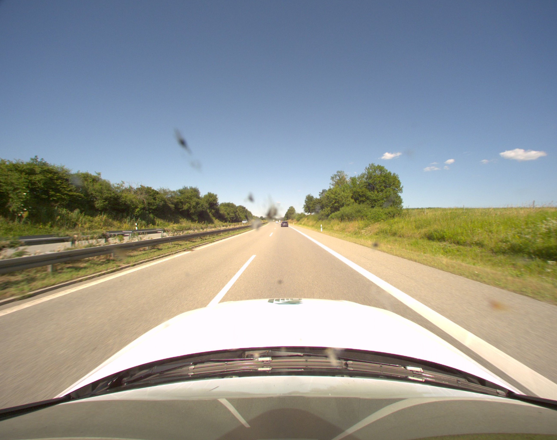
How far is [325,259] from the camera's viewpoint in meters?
7.82

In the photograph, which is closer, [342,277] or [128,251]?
[342,277]

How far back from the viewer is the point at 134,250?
927 centimetres

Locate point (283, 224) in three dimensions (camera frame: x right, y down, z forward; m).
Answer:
(1.27, 1.03, 50.11)

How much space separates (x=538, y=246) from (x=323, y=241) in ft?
30.9

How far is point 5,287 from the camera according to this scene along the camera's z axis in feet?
15.1

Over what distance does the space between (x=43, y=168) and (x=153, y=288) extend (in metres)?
29.8

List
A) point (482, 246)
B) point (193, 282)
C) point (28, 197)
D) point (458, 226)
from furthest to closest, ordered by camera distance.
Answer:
point (28, 197), point (458, 226), point (482, 246), point (193, 282)

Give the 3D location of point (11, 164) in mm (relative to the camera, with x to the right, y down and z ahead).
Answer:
(-27732, -5730, 22227)

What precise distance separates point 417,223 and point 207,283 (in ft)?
56.1

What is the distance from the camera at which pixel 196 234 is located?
47.9ft

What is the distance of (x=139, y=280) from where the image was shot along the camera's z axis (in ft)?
18.2

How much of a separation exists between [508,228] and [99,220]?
38047 mm

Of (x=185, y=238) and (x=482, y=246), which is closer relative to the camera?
(x=482, y=246)

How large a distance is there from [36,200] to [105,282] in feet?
79.8

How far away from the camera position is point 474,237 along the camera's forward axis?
1021 cm

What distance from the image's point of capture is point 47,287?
497cm

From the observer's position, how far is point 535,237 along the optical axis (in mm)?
8082

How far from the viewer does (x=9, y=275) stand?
519cm

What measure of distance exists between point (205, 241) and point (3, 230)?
57.4 feet

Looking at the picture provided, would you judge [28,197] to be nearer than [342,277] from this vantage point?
No

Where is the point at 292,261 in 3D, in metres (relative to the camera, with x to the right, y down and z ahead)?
(0.54, 1.51, 7.79)

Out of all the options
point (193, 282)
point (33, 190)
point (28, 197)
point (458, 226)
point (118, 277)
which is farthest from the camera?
point (33, 190)
